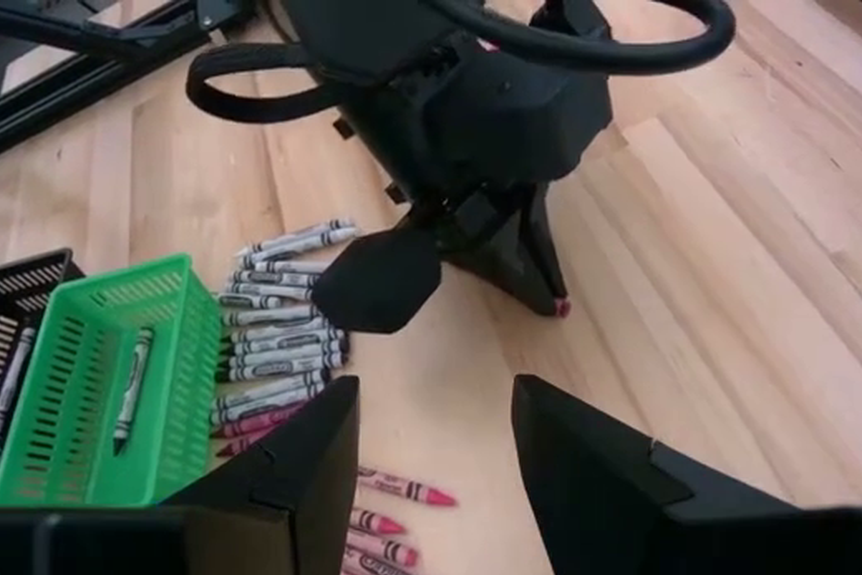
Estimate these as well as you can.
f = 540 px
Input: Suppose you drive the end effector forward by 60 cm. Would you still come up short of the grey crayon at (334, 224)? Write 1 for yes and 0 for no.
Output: 0
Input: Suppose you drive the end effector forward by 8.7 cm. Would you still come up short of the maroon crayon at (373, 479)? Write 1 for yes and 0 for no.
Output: 1
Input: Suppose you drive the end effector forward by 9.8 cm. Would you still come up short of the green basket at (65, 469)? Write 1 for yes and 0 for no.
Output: 1
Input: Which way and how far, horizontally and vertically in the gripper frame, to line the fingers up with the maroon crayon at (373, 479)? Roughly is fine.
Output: Go 2 cm left and 13 cm down.
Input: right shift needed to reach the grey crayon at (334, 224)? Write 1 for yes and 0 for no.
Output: 0
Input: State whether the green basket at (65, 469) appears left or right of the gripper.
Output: I'm going with left.
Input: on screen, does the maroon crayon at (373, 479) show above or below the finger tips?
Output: In the shot, the maroon crayon at (373, 479) is below the finger tips.
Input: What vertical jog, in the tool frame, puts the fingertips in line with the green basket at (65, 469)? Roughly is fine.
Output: Go 16 cm down.
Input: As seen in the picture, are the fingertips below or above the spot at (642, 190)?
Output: In the picture, the fingertips are below the spot at (642, 190).
